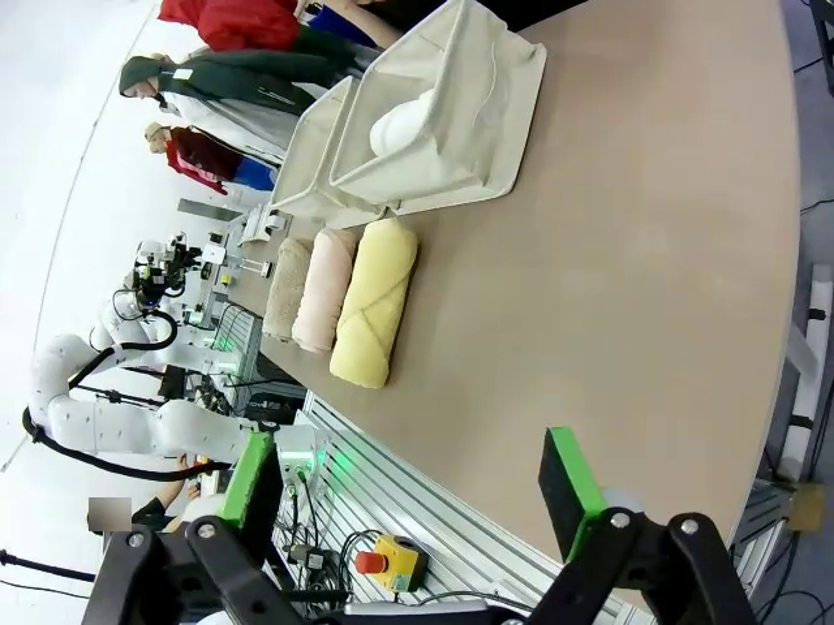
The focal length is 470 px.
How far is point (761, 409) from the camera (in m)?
0.247
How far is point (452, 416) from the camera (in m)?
0.507
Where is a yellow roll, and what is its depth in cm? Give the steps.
Location: (372, 302)
Edges: (354, 385), (395, 219)
Size in pixels = sqrt((395 - 354)^2 + (385 - 219)^2) = 171 px
Actual size ≈ 22.0 cm
Depth = focal length * actual size / size in pixels = 470 * 22.0 / 171 = 60.5 cm
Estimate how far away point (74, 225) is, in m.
3.837
